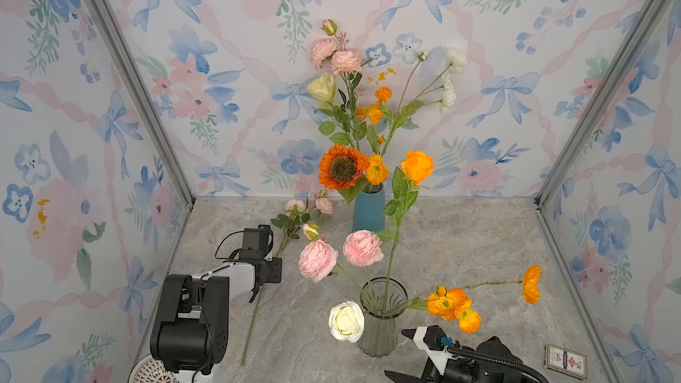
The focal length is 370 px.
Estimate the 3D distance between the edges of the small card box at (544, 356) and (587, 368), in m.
0.100
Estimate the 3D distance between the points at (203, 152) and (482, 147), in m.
0.842
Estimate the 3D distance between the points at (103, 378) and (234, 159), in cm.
67.5
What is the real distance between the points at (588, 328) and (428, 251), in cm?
45.7
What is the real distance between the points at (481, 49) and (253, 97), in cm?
58.7
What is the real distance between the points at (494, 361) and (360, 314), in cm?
25.0
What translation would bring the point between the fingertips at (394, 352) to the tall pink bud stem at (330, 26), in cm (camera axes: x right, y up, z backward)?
-13.2, 69.5, -7.8
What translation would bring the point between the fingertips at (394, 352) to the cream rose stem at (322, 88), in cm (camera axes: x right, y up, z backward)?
-15.1, 56.9, -10.5
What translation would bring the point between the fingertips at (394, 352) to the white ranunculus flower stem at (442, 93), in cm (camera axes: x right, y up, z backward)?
12.7, 56.2, -11.5
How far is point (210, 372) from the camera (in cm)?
54.7
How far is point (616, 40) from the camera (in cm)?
87.2
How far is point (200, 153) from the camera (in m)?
1.126
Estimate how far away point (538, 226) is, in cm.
117.7
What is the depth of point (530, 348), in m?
0.919
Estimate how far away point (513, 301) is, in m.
0.997
